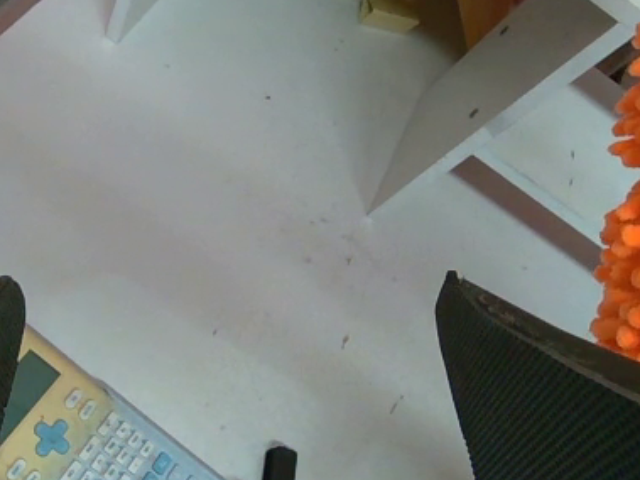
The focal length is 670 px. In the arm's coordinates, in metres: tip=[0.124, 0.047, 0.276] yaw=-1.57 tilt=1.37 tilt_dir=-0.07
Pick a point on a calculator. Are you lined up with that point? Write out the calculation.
Calculator: at (88, 472)
Where the gripper would land, going straight down: (63, 444)
Error right in the picture ≈ 0.015 m
Error up in the picture ≈ -0.014 m
Picture right, in the arm's axes = (cos(yaw), sin(yaw)) = (cos(-1.57), sin(-1.57)) = (0.001, -1.000)
Picture up, in the arm's axes = (-sin(yaw), cos(yaw)) = (1.000, 0.001)
Move = error right × picture right + error up × picture up = 0.015 × (0.001, -1.000) + (-0.014) × (1.000, 0.001) = (-0.014, -0.015) m
Target = tip + move = (0.124, 0.047) + (-0.014, -0.015) = (0.110, 0.032) m
Length of the move = √((-0.014)² + (-0.015)²) = 0.021 m
Lined up (within 0.02 m)? 0.021 ≥ 0.02, so no
